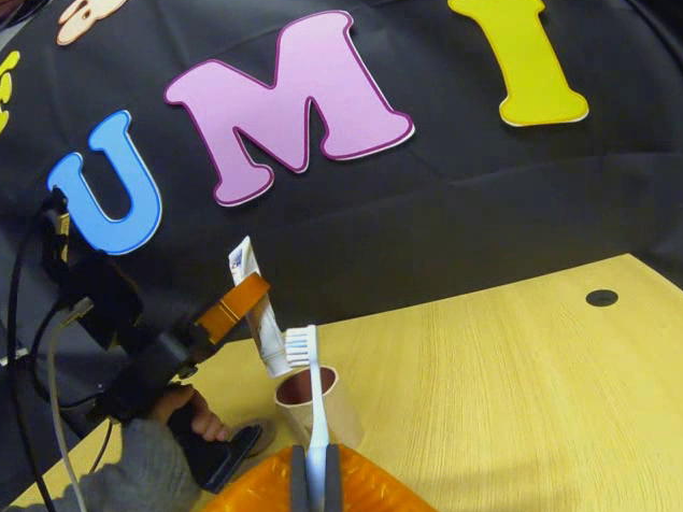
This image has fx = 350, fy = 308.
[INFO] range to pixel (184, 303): 72.1 cm.
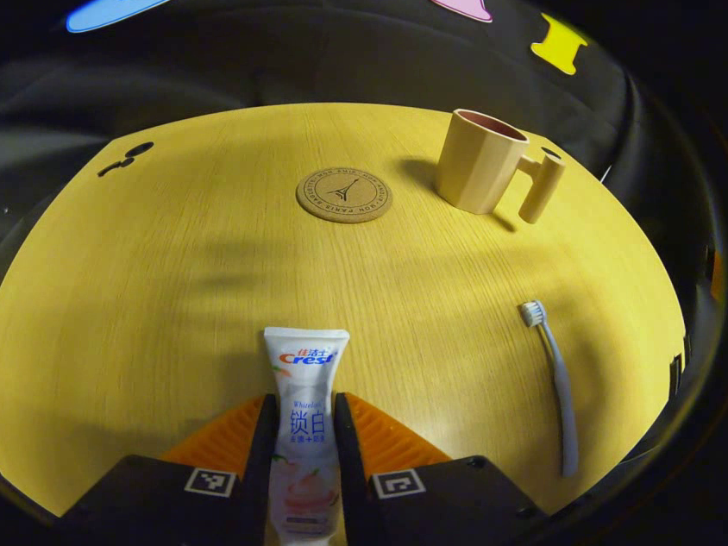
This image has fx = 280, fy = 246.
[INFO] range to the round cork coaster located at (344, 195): 26.1 cm.
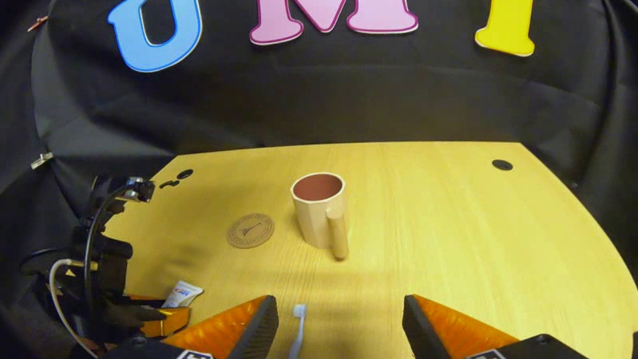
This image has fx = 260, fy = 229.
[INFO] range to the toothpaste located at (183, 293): 31.0 cm.
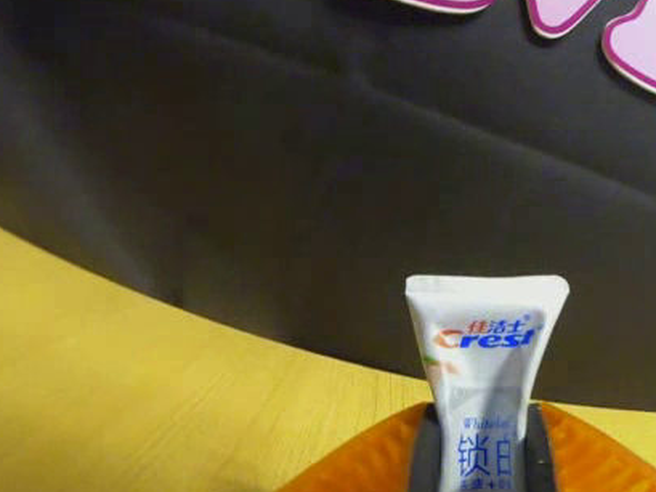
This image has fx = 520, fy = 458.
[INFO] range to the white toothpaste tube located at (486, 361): 12.3 cm.
